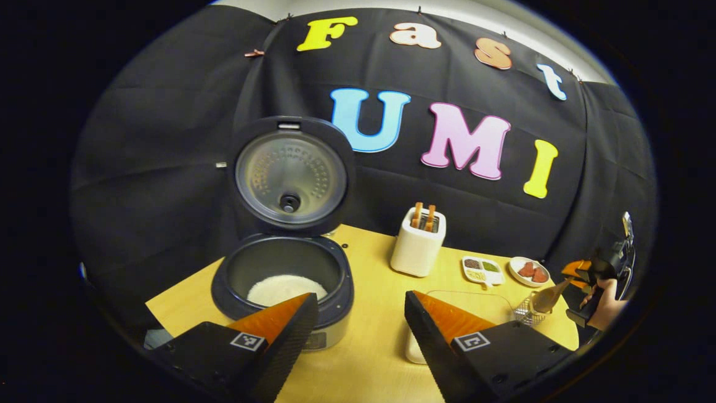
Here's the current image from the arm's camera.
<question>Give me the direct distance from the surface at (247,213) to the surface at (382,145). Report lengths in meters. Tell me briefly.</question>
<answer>They're about 0.556 meters apart.</answer>
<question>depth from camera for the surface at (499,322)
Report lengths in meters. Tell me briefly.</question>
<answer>Close to 0.308 meters.</answer>
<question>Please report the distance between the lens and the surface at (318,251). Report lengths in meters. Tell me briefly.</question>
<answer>About 0.369 meters from the camera.</answer>
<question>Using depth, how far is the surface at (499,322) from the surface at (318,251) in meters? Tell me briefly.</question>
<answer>approx 0.502 meters</answer>
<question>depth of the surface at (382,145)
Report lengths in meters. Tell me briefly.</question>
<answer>Close to 0.720 meters.</answer>
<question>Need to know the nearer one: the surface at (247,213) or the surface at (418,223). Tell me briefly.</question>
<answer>The surface at (247,213) is nearer.</answer>
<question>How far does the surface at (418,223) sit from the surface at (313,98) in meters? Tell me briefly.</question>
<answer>Approximately 0.712 meters.</answer>
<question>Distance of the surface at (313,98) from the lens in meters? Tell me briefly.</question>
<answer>Roughly 0.733 meters from the viewpoint.</answer>
